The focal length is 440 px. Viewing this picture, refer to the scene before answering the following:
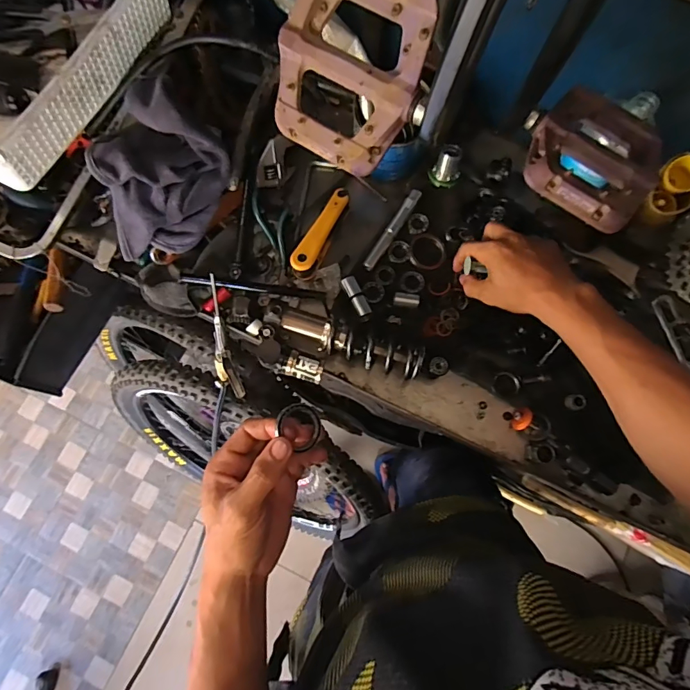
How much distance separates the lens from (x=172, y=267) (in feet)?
1.854

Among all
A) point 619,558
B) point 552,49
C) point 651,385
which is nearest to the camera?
point 552,49

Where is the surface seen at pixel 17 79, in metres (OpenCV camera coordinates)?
(-0.387, -0.314, 0.520)

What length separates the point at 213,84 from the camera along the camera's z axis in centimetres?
55.8

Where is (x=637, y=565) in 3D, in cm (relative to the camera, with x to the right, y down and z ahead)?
(82.8, 62.5, 124.9)

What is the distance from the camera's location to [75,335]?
2.574 ft

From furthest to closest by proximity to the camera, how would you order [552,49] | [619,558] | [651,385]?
[619,558] → [651,385] → [552,49]

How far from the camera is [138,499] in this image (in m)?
1.353

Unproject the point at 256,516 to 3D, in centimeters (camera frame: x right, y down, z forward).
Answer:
(-6.8, 13.2, 33.8)

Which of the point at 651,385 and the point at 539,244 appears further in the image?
the point at 539,244

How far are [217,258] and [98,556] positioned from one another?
3.893 feet

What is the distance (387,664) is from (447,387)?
1.097 ft

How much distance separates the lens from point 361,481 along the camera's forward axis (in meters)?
0.830

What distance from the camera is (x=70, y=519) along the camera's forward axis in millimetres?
1315

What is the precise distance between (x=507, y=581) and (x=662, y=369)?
22.9 centimetres

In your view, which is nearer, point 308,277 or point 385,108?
point 385,108

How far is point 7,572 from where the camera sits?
1279 mm

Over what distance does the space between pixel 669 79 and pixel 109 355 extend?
119.0 centimetres

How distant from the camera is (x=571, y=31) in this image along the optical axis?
0.247m

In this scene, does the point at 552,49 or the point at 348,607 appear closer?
the point at 552,49

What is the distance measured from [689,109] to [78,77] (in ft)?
2.201

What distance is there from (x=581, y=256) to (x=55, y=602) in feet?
5.209

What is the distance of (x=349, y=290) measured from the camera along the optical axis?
570 millimetres
